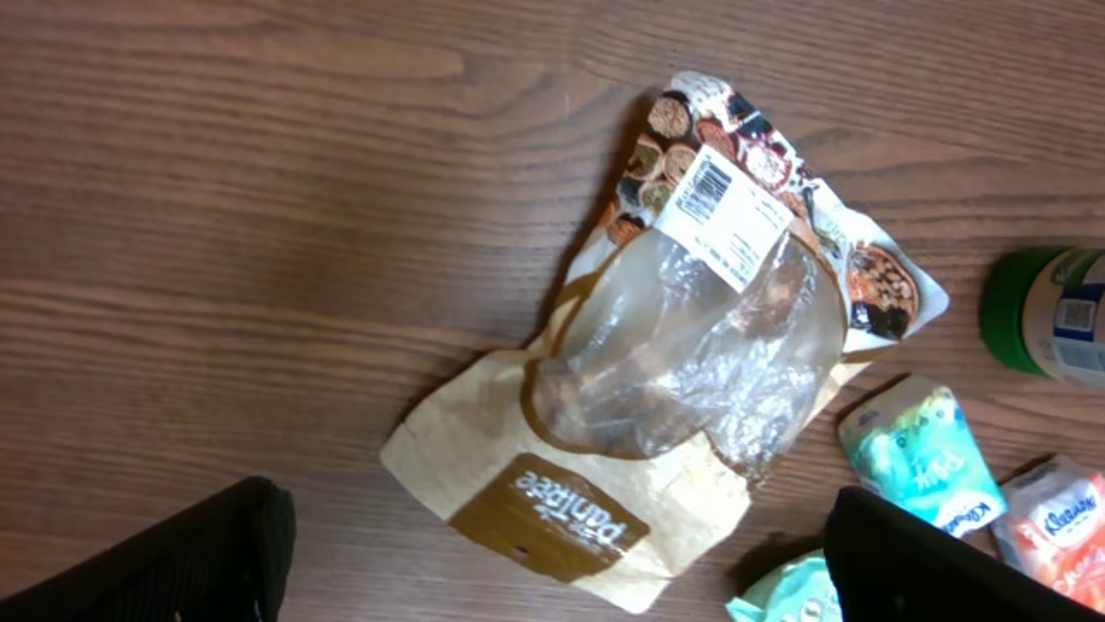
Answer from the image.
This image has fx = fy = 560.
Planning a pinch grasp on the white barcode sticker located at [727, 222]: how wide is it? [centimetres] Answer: roughly 4.6 centimetres
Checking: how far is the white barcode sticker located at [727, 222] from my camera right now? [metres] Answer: Roughly 0.219 metres from the viewpoint.
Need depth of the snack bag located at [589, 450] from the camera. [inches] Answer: It's 8.7 inches away.
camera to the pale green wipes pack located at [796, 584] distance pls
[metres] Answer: About 0.263 metres from the camera.
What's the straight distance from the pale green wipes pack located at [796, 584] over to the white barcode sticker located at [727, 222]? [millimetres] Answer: About 176 millimetres.
